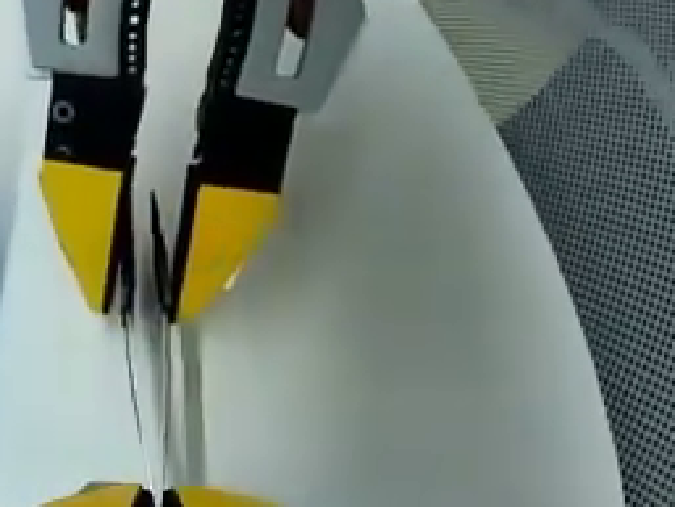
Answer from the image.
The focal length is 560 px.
How far is the tweezers at (161, 376) from where the picture was taken in centimetres? Round it.
Answer: approximately 15 cm
Hey, which is nearer the camera, the surface at (30, 153) or the surface at (53, 98)?
Answer: the surface at (53, 98)
How far is the tweezers at (161, 376) located from the surface at (266, 269) in centimetres? Round it.
Answer: approximately 5 cm
What's the distance from my viewpoint to the surface at (353, 282) in centimetres? Round it.
Answer: approximately 19 cm
Does the surface at (418, 482) or the surface at (529, 279) sit farther from the camera?
Answer: the surface at (529, 279)
Depth reading at the surface at (1, 426) in centimetres? Round it.
Answer: approximately 12 cm
For this image, determine the depth of the surface at (266, 269). Give it in centimetres. Round it.
Answer: approximately 18 cm
Now find how far the surface at (353, 282) is from the surface at (53, 98). Give it in centimetres. Round it.
Answer: approximately 11 cm
